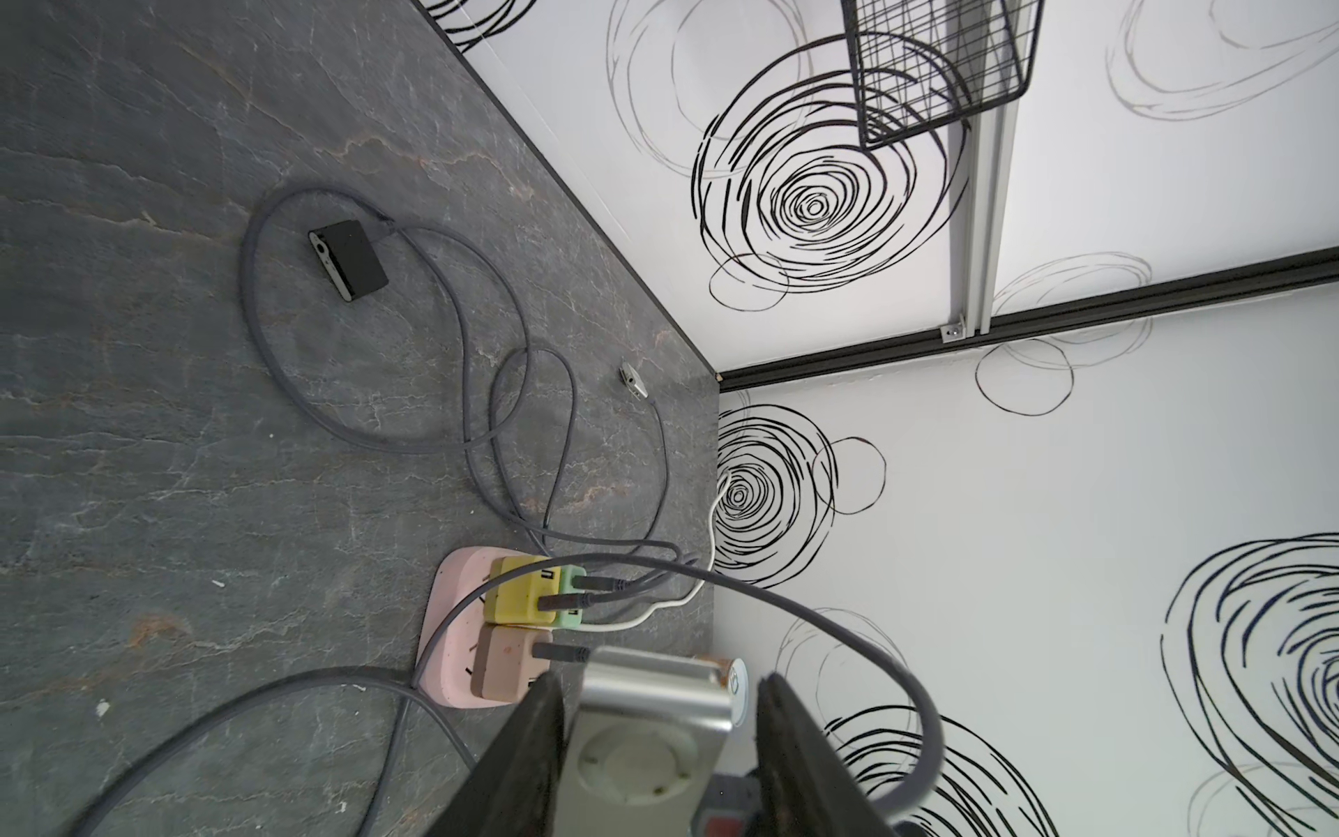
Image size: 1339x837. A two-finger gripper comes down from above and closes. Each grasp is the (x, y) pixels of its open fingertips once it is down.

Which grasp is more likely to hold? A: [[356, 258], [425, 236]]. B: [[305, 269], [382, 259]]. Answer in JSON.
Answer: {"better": "B", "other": "finger_hits_object"}

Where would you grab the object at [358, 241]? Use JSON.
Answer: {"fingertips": [[301, 276], [382, 246]]}

